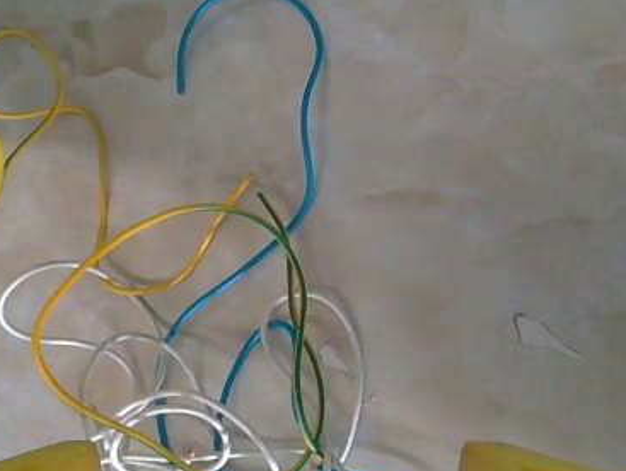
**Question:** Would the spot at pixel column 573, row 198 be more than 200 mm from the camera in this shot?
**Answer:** no

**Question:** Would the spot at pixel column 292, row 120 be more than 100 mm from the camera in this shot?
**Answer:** yes

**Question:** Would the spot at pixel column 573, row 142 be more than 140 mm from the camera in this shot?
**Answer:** yes

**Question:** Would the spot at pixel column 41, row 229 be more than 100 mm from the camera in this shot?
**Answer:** yes

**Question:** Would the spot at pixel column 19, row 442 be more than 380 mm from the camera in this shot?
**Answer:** no

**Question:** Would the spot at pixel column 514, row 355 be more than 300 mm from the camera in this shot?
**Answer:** no

